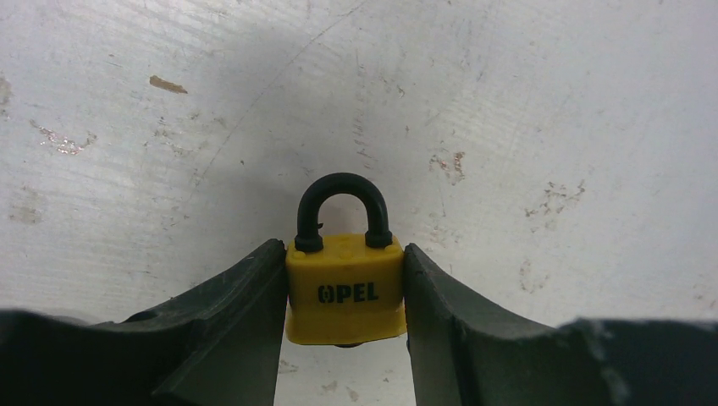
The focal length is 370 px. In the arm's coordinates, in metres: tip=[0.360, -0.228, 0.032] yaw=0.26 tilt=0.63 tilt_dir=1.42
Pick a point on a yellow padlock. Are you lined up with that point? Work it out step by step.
Yellow padlock: at (343, 292)
Going straight down, the gripper lands at: (344, 249)
Error right in the image ~ -0.005 m
Error up in the image ~ -0.007 m
Image right, in the arm's axes = (cos(yaw), sin(yaw)) = (cos(0.26), sin(0.26)) = (0.966, 0.257)
Image up, in the arm's axes = (-sin(yaw), cos(yaw)) = (-0.257, 0.966)
Move = error right * image right + error up * image up = -0.005 * (0.966, 0.257) + (-0.007) * (-0.257, 0.966) = (-0.003, -0.008) m
Goal = tip + move = (0.360, -0.228) + (-0.003, -0.008) = (0.357, -0.236) m
Length of the move = sqrt((-0.003)**2 + (-0.008)**2) = 0.009 m
Lined up (within 0.02 m)? 0.009 < 0.02, so yes
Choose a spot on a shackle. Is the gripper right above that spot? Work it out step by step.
Shackle: at (342, 190)
Going straight down, the gripper lands at: (344, 249)
Error right in the image ~ -0.002 m
Error up in the image ~ 0.026 m
Image right, in the arm's axes = (cos(yaw), sin(yaw)) = (cos(0.26), sin(0.26)) = (0.966, 0.257)
Image up, in the arm's axes = (-sin(yaw), cos(yaw)) = (-0.257, 0.966)
Move = error right * image right + error up * image up = -0.002 * (0.966, 0.257) + 0.026 * (-0.257, 0.966) = (-0.009, 0.025) m
Goal = tip + move = (0.360, -0.228) + (-0.009, 0.025) = (0.351, -0.203) m
Length of the move = sqrt((-0.009)**2 + 0.025**2) = 0.027 m
Lined up (within 0.02 m)? 0.027 >= 0.02, so no
